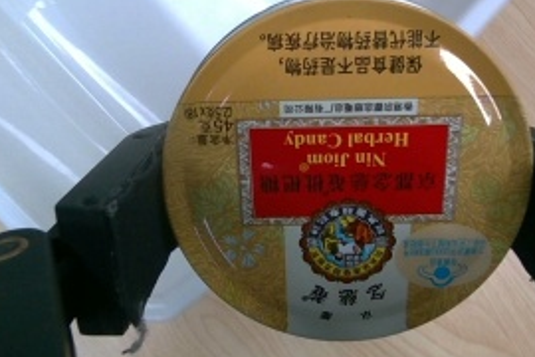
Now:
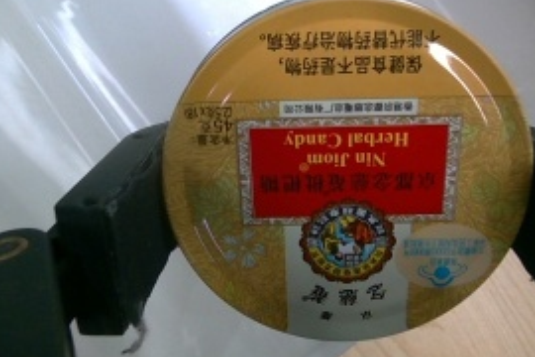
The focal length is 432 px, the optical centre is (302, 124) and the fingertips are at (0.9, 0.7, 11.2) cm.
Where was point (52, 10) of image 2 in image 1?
[30, 6]
